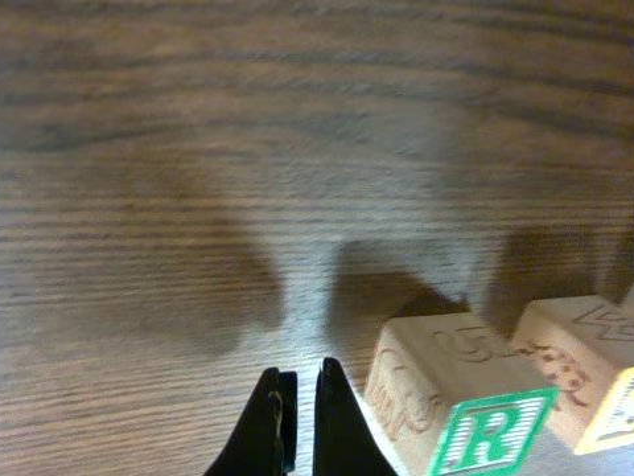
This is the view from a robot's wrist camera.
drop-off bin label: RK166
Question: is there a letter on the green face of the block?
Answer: yes, there is

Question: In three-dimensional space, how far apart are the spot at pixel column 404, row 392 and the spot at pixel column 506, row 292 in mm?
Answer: 46

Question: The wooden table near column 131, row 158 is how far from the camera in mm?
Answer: 77

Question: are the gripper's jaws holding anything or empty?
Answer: empty

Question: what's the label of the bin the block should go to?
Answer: RK166

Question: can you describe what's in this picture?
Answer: a black gripper is over a dark wood-grain surface, with a couple of wooden letter blocks near the bottom right.

